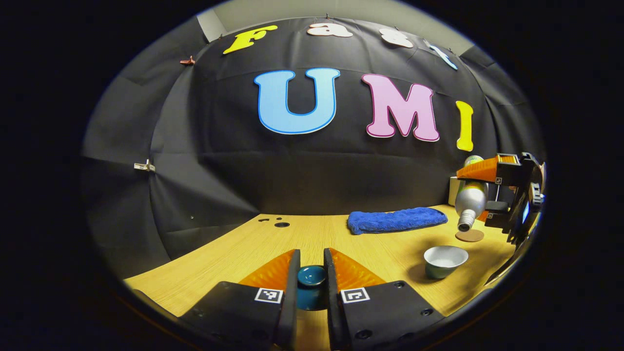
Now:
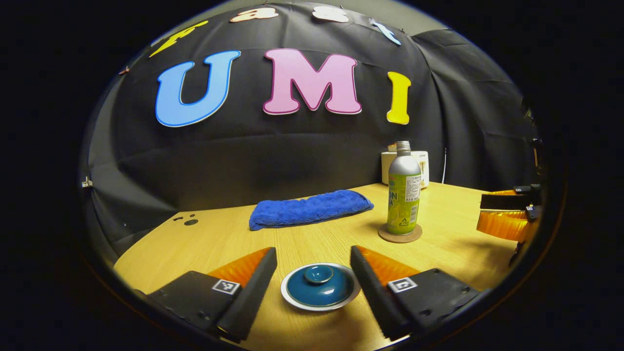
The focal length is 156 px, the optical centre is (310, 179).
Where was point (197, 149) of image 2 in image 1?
[302, 158]
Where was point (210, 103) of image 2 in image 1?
[320, 117]
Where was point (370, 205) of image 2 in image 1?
[446, 219]
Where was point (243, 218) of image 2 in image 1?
[338, 224]
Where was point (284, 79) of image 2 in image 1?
[382, 105]
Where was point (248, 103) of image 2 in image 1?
[351, 122]
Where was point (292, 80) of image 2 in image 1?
[388, 107]
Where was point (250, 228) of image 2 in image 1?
[352, 233]
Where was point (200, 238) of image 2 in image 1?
[302, 239]
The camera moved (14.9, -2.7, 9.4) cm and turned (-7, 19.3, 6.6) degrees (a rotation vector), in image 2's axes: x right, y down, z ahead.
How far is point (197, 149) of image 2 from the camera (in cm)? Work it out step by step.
Match in image 1: (302, 158)
Lens distortion: too large to triangulate
Depth ~ 41.1 cm
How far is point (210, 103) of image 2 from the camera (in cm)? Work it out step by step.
Match in image 1: (320, 117)
Lens distortion: too large to triangulate
Depth ~ 36.3 cm
